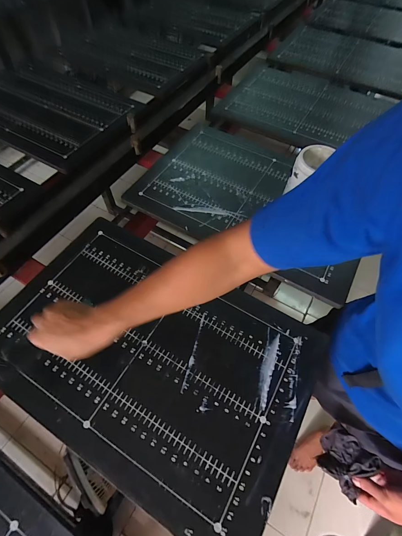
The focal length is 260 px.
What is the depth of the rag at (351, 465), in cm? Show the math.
Endpoints: (327, 431), (377, 474)
True size ≈ 12.8 cm
Size in the image = √((377 - 327)² + (474 - 431)²) = 66 px
Depth = focal length × true size / size in the image = 260 × 12.8 / 66 = 50.4 cm
